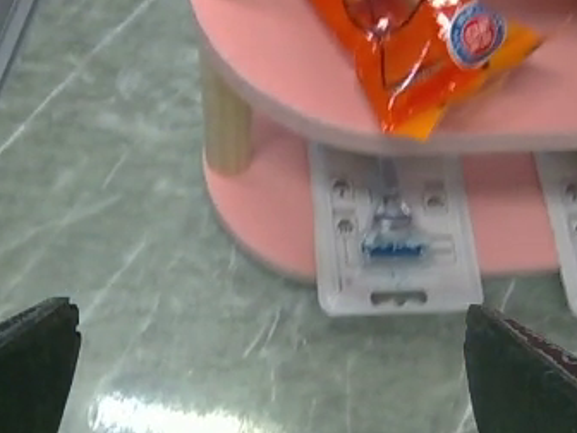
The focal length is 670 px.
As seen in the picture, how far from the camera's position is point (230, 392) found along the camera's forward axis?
1.358 feet

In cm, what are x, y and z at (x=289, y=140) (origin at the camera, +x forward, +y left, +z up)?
(46.2, -0.1, 5.2)

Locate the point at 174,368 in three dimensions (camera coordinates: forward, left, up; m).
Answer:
(0.418, 0.071, -0.095)

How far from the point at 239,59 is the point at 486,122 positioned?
0.11m

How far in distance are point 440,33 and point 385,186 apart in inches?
7.87

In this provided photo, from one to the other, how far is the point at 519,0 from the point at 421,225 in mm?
170

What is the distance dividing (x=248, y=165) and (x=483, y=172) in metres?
0.16

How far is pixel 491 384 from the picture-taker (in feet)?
0.41

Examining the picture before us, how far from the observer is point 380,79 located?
0.26 m

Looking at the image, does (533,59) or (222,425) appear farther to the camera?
(222,425)

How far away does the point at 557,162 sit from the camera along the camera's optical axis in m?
0.47

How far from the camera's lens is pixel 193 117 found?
500mm

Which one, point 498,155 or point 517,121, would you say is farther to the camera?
point 498,155

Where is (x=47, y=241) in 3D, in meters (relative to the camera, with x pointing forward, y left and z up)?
(0.449, 0.161, -0.017)

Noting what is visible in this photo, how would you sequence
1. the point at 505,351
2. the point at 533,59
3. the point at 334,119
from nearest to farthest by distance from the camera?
the point at 505,351
the point at 334,119
the point at 533,59

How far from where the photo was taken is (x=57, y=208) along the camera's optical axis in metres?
0.46

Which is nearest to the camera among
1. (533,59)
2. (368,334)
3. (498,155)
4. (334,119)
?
(334,119)

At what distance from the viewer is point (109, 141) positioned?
0.49 m

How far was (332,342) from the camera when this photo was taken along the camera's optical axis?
0.43 metres

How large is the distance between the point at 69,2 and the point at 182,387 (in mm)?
322

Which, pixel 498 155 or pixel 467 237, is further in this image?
pixel 498 155

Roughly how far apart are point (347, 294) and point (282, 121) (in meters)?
0.16

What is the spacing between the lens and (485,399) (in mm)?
131
